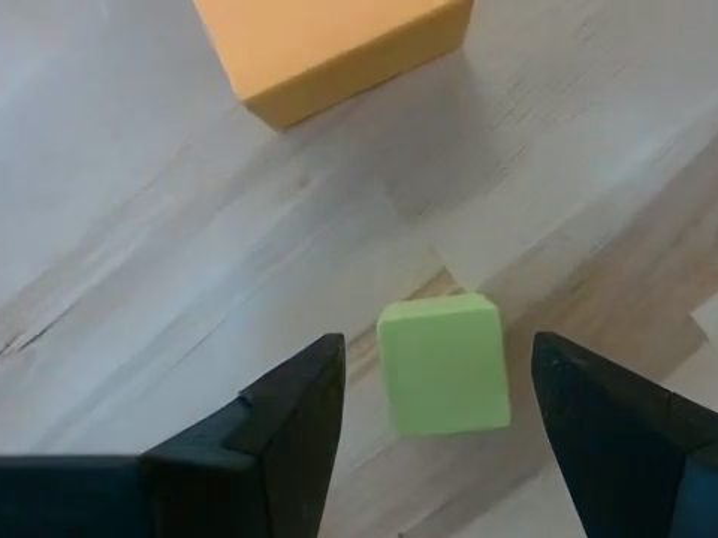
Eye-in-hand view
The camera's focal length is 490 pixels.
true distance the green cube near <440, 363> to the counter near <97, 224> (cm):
11.4
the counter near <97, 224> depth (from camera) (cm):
15.5
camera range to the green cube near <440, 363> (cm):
11.1
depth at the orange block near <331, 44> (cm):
11.4
